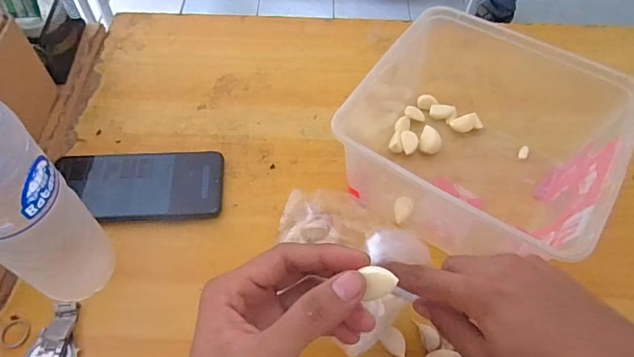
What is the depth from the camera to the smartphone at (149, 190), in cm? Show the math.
Edges: (54, 164), (223, 160)
Real size across the view ≈ 16.1 cm
Size in pixels = √((223 − 54)² + (164 − 160)²) = 169 px
Focal length ≈ 440 px
Distance from the camera = focal length × real size ÷ size in pixels = 440 × 16.1 ÷ 169 = 41.9 cm
